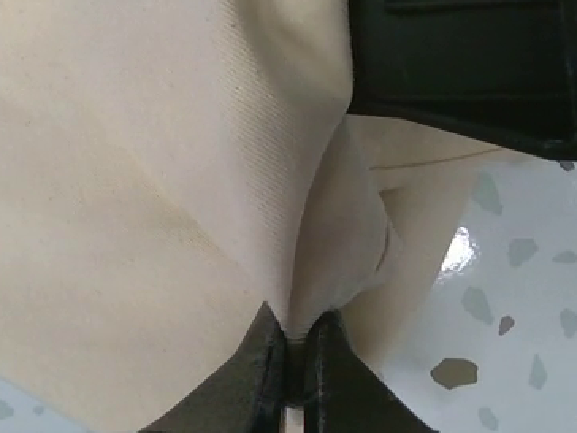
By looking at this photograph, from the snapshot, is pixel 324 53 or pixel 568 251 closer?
pixel 324 53

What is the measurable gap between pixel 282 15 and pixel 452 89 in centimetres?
4.4

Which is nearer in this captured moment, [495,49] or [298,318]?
[495,49]

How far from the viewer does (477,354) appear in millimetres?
239

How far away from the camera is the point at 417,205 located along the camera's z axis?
221 mm

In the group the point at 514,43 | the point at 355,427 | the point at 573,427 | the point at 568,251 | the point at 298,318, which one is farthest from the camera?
the point at 573,427

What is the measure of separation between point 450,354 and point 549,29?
17.5cm

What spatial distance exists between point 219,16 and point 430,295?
144 mm

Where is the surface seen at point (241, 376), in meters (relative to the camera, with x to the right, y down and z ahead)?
(-0.007, 0.025, 0.097)

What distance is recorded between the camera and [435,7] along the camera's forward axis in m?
0.11

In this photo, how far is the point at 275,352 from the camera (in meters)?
0.11

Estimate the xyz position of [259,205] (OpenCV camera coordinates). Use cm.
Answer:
(-0.6, -0.2, 13.0)

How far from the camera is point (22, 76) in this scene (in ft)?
0.69

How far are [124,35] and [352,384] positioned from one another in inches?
4.98

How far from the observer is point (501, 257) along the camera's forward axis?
0.22m

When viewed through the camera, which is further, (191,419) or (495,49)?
(495,49)

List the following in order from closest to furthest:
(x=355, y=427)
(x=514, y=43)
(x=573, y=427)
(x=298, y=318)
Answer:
1. (x=355, y=427)
2. (x=514, y=43)
3. (x=298, y=318)
4. (x=573, y=427)

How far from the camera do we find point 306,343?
11.5 centimetres

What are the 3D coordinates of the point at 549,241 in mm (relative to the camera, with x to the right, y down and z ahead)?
(94, 9, 216)

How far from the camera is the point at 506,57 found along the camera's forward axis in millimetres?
101

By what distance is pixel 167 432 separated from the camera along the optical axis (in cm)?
7.7

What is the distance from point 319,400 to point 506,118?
5.5cm
